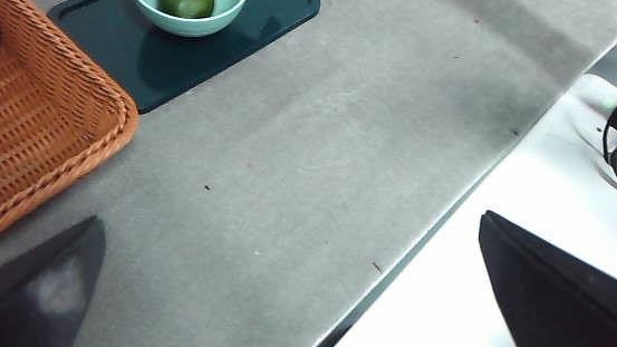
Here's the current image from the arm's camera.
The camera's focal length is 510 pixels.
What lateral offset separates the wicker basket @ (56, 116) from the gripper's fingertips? 21.1 cm left.
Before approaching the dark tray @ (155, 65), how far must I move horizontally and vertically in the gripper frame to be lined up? 14.0 cm left and 6.9 cm down.
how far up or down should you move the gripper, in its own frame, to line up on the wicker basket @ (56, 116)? 9.5 cm down.
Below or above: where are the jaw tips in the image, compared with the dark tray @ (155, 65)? Below.
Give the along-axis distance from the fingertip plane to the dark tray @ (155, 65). 38.4 cm.
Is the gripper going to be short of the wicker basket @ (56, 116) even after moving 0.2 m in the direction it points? Yes.
